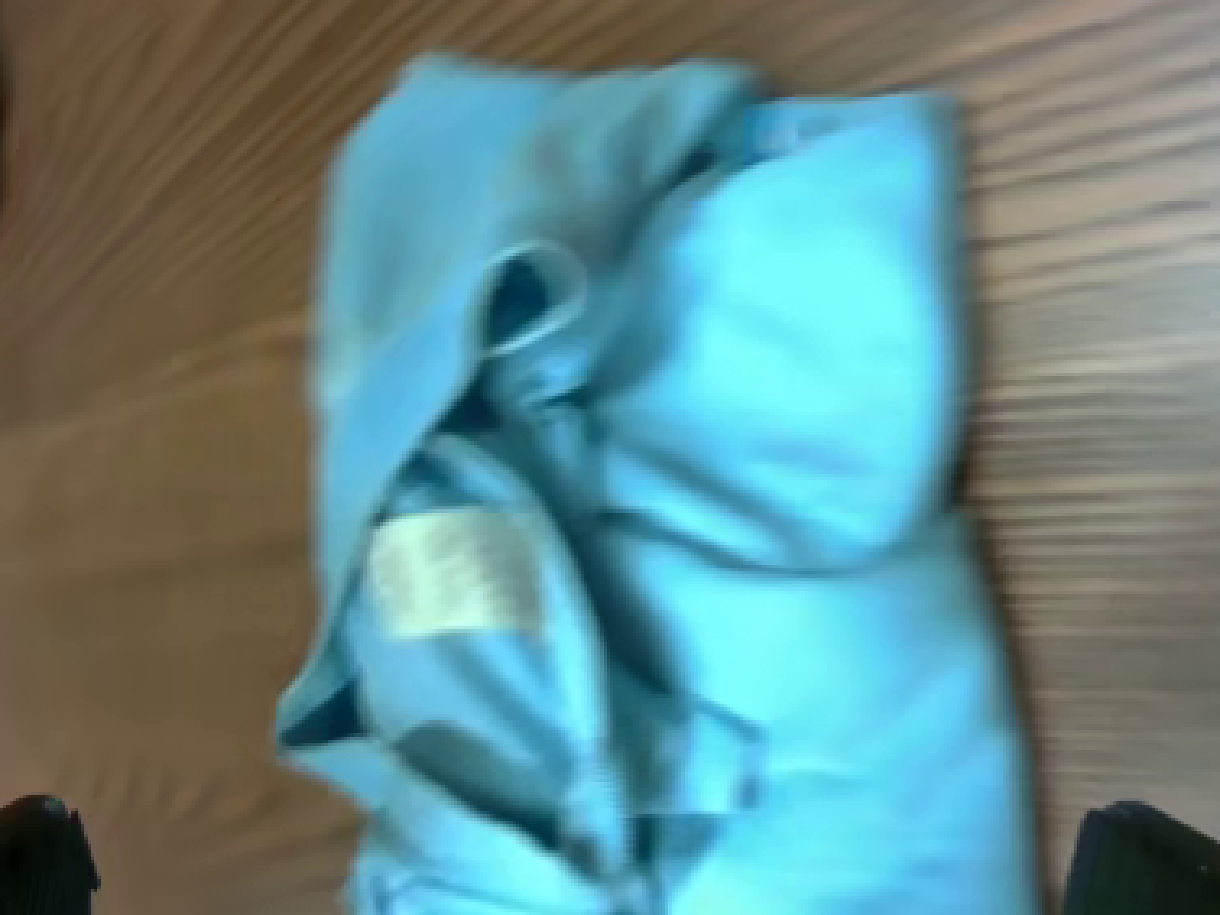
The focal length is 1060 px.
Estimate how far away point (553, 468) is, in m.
0.224
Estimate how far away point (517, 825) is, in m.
0.227
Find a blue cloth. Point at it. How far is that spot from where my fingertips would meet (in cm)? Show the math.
Where the fingertips would meet: pixel (576, 855), depth ≈ 9.5 cm
Blue cloth: pixel (647, 702), depth ≈ 22.1 cm
Forward = object depth - fingertip depth = 22.1 - 9.5 = 12.6 cm
Right of the fingertips ≈ 1.5 cm
Down from the fingertips ≈ 1.4 cm
Total distance = √(forward² + right² + down²) = √(12.6² + 1.5² + 1.4²) = 12.8 cm
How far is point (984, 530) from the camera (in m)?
0.218
